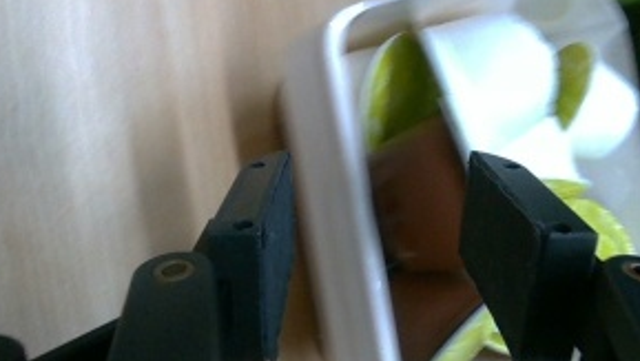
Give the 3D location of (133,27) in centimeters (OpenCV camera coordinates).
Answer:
(-5.7, -4.7, 14.7)

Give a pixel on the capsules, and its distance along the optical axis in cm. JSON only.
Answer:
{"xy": [499, 71], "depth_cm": 14.1}

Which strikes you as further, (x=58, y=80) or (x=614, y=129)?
(x=614, y=129)

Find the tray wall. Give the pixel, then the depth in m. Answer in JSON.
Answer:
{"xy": [337, 114], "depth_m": 0.130}

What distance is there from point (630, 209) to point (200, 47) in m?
0.200

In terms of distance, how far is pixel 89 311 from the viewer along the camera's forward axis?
126 millimetres

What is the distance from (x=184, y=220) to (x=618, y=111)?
173mm

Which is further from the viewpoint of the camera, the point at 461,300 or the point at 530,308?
the point at 461,300

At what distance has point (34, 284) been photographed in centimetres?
11.7

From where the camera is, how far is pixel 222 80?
173mm

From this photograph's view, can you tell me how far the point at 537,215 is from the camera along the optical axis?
7.4 centimetres

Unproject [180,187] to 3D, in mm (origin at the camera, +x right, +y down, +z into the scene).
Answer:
(-44, 2, 153)

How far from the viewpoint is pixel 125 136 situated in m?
0.140

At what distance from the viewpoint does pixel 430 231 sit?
5.75 inches

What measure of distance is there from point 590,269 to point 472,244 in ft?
0.088

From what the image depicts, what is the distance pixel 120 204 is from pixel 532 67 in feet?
0.422

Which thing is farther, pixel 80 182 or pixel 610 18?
pixel 610 18

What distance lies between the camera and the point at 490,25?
14.4 centimetres

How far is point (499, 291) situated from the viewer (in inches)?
3.31
